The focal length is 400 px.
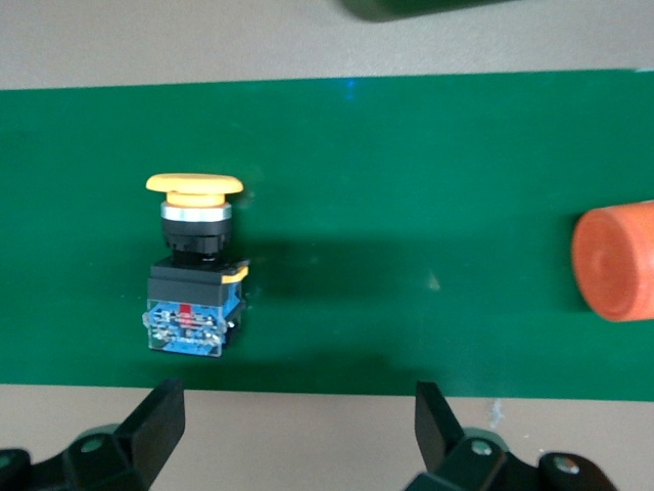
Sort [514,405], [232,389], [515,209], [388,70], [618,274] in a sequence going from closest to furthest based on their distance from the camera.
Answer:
[618,274] < [515,209] < [232,389] < [388,70] < [514,405]

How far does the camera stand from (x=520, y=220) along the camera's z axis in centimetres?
17.4

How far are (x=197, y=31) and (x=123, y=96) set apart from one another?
9.0 cm

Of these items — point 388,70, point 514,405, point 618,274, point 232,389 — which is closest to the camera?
point 618,274

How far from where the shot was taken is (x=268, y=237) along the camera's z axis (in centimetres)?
18.4

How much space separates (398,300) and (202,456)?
0.687 feet

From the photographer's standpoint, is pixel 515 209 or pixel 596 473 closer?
pixel 596 473

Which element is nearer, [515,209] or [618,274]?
[618,274]

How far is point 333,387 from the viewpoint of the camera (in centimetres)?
19.4

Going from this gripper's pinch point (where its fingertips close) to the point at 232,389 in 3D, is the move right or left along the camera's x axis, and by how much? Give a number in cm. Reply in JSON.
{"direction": "left", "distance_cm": 3.8}

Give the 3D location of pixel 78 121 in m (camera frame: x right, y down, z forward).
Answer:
(-0.116, -0.058, 0.180)

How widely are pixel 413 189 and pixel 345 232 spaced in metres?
0.036

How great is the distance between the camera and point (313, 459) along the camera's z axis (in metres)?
0.283

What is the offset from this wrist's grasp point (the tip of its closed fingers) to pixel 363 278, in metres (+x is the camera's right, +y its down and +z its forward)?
(0.026, -0.045, 0.020)

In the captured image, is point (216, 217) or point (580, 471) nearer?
point (580, 471)

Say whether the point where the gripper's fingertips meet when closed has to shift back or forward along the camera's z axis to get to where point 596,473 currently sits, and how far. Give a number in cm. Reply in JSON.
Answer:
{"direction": "back", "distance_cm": 7.0}

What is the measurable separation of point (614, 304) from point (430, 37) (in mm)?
171

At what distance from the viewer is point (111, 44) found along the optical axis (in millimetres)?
245

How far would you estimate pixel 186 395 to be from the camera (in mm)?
282

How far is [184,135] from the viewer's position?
178 mm

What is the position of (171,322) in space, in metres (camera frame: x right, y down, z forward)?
(-0.068, 0.033, 0.170)

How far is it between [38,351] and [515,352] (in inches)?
9.41

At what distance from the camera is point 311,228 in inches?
7.15

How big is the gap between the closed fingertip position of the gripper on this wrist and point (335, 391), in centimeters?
3.5

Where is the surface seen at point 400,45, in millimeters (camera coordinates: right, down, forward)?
(41, -118, 231)

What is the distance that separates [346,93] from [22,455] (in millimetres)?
164

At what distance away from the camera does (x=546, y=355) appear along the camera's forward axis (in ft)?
0.602
